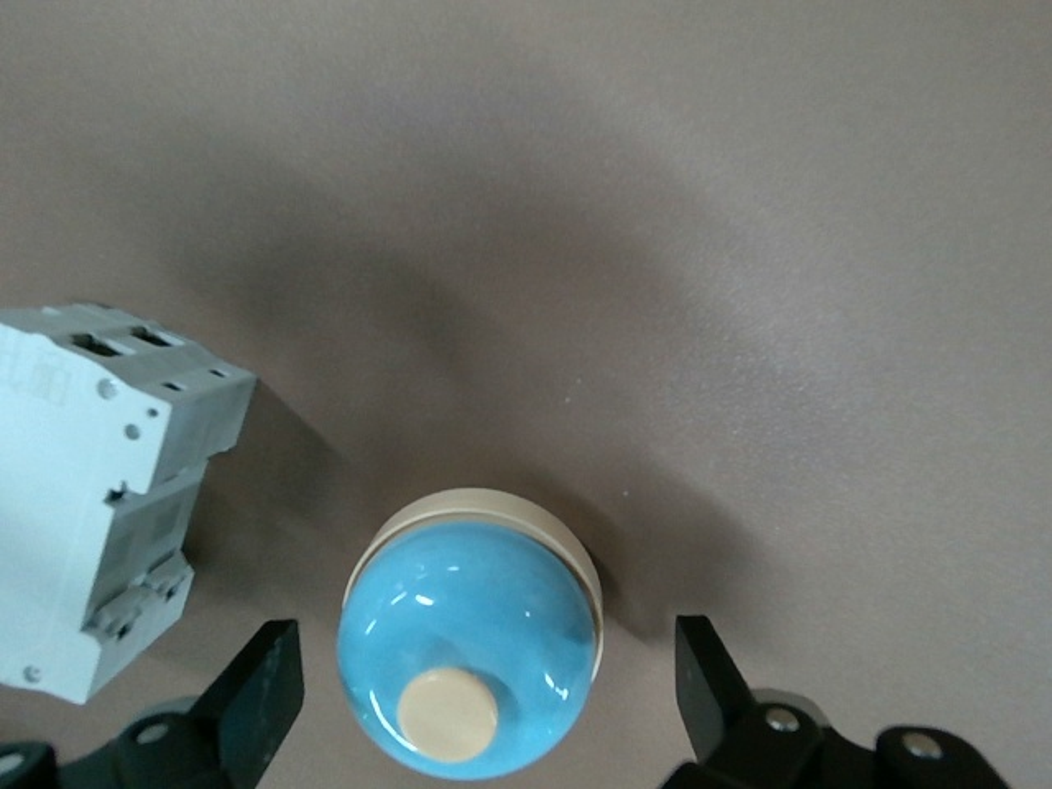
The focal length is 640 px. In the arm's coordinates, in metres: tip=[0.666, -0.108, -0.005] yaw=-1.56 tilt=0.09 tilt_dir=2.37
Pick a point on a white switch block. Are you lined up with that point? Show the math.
White switch block: pixel (119, 410)
Spot straight below the gripper: (487, 628)
Offset right in the picture ≈ -0.066 m
Offset up in the picture ≈ 0.064 m
Picture right, in the arm's axes = (cos(yaw), sin(yaw)) = (cos(-1.56), sin(-1.56)) = (0.011, -1.000)
Picture up, in the arm's axes = (-sin(yaw), cos(yaw)) = (1.000, 0.011)
Move = offset right × picture right + offset up × picture up = -0.066 × (0.011, -1.000) + 0.064 × (1.000, 0.011) = (0.063, 0.067) m
Target = tip + move = (0.666, -0.108) + (0.063, 0.067) = (0.729, -0.041) m
Distance to move = √(0.063² + 0.067²) = 0.092 m
Lined up (within 0.02 m)? 0.092 ≥ 0.02, so no
